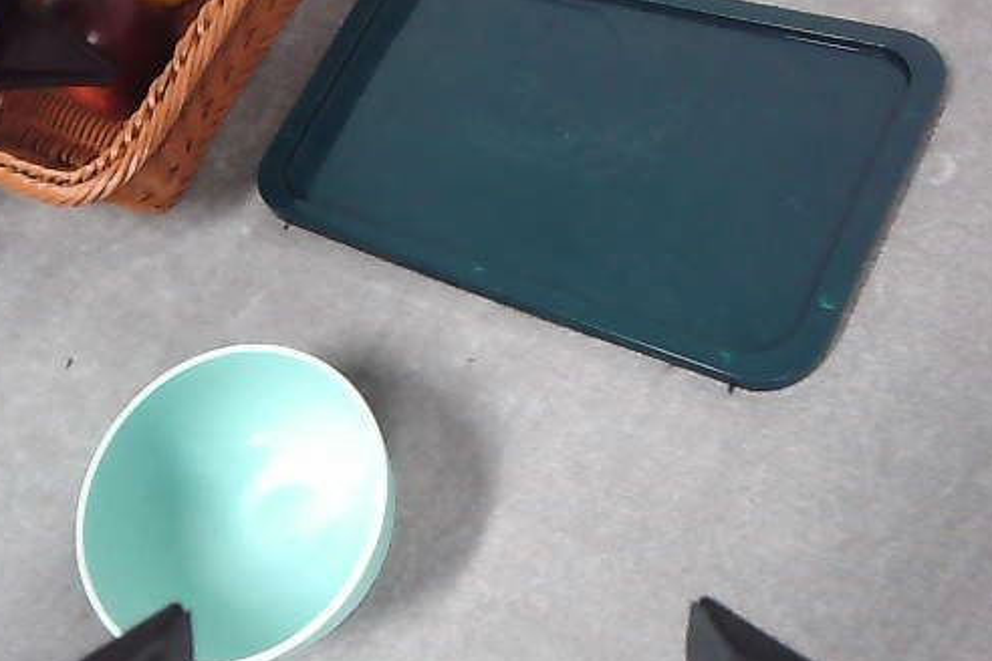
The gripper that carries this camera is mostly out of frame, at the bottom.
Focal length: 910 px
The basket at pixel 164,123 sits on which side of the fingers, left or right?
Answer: Left for the basket at pixel 164,123.
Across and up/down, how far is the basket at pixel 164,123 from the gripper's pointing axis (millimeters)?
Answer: It's 117 mm left and 46 mm up.
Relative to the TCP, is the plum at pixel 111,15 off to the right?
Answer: no
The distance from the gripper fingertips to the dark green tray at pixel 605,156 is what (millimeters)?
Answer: 307 mm from the fingertips.
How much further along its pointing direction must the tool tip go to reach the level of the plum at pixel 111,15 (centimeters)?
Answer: Around 36.4 cm forward.
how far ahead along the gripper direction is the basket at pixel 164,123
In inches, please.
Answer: 11.9 in in the pointing direction.
